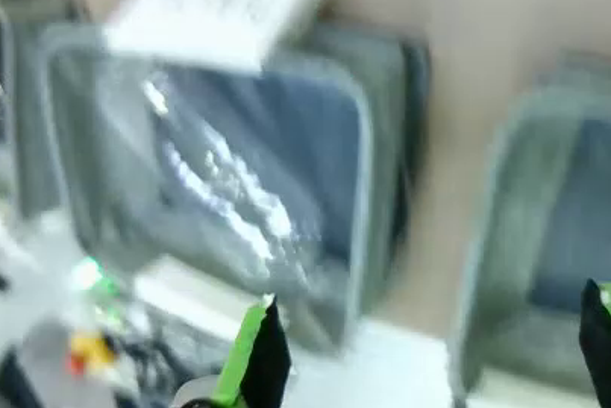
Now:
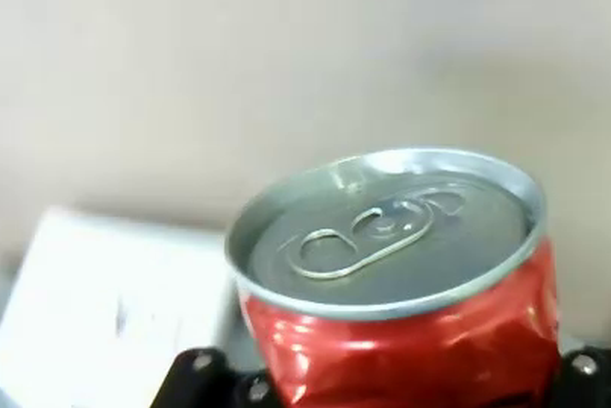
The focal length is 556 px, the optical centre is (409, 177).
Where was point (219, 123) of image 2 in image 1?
out of view
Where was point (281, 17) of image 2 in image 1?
out of view
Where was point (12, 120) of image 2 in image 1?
out of view
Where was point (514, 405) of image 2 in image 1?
on the gripper
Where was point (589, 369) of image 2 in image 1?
on the gripper
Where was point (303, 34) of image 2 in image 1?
out of view
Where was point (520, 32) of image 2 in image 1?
out of view
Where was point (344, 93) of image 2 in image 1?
out of view
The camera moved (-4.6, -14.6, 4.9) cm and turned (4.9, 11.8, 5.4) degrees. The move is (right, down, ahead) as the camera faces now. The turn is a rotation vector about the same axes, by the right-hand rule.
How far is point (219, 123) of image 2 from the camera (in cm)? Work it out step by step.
Same point in image 1: out of view, so can't triangulate
Estimated depth: about 28.7 cm
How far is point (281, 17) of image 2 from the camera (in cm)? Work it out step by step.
Same point in image 1: out of view, so can't triangulate
Estimated depth: about 26.6 cm
